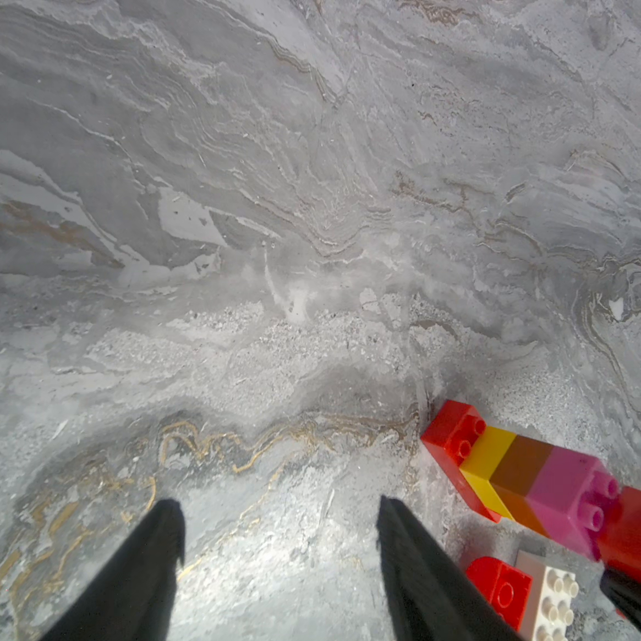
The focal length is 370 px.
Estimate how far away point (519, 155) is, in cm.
26.8
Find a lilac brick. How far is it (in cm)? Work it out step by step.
Position in the image: (574, 491)
Edge pixels: (556, 541), (596, 457)
Size in pixels = √((596 − 556)² + (541 − 457)²) = 93 px
Actual size ≈ 4.4 cm
Distance = focal length × actual size / size in pixels = 370 × 4.4 / 93 = 17.5 cm
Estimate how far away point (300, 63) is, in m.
0.201
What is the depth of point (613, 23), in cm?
32.1
